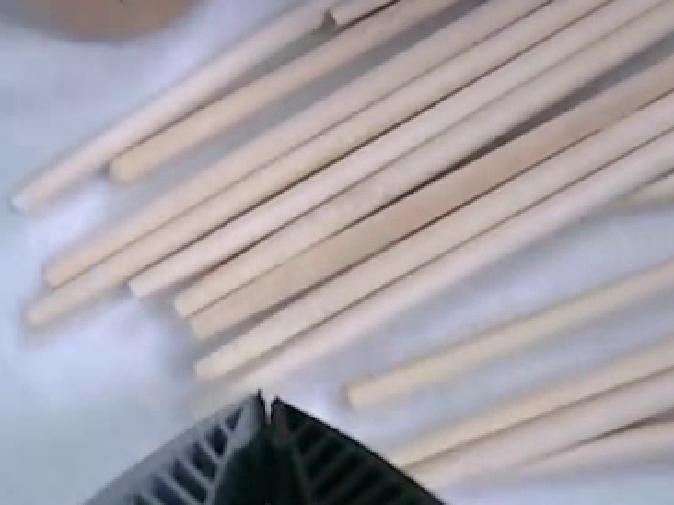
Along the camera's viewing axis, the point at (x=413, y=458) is 14 centimeters out.
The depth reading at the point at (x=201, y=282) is 14 centimeters.
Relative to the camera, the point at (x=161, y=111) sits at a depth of 15 centimeters.
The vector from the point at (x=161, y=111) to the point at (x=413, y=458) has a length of 7 centimeters.
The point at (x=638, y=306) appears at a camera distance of 14 centimeters.
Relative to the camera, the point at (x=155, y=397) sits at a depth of 14 centimeters.
